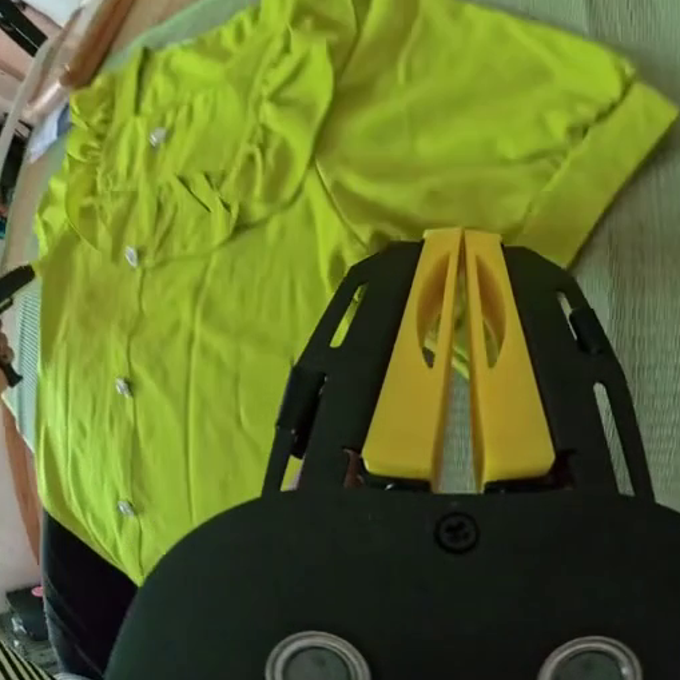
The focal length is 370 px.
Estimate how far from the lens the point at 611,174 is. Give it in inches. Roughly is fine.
6 inches
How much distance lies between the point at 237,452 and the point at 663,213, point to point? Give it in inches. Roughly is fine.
14 inches
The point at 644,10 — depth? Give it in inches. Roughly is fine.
5 inches
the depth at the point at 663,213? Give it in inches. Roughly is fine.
6 inches
